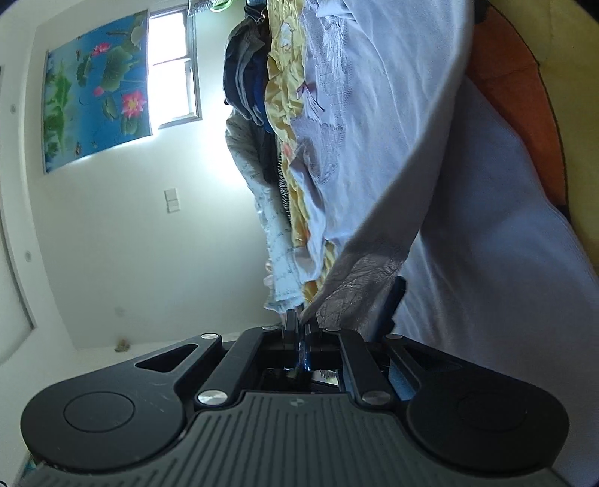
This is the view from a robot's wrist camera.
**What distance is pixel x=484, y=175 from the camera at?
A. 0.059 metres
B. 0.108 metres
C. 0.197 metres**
B.

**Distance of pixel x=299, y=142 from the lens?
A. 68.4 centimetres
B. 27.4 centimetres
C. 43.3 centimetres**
C.

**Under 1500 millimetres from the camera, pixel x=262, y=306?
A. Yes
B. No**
B.

